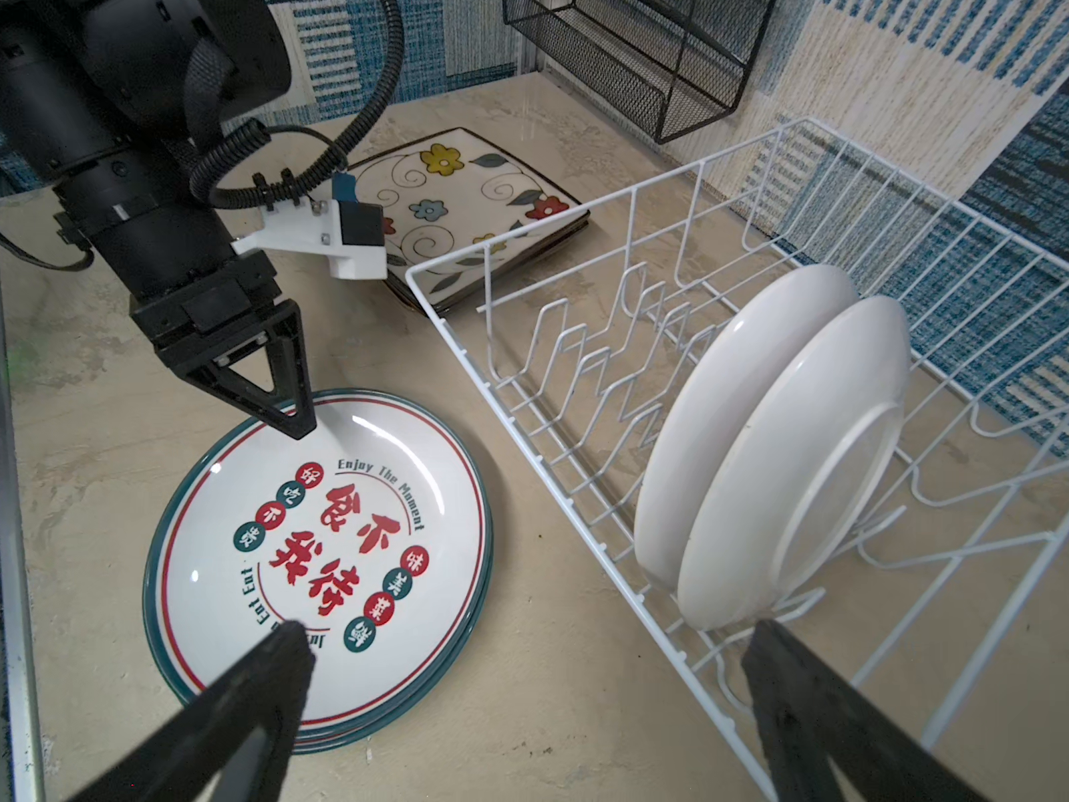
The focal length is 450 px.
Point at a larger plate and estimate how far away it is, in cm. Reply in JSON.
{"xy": [333, 530], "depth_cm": 29.9}
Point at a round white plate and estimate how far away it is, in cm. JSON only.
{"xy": [801, 302], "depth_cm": 20.8}
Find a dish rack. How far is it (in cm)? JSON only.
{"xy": [1041, 369], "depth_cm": 40.7}
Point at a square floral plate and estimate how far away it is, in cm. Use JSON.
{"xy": [453, 190], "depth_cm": 48.4}
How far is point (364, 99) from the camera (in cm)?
68.4
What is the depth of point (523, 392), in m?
0.386
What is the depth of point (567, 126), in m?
0.645
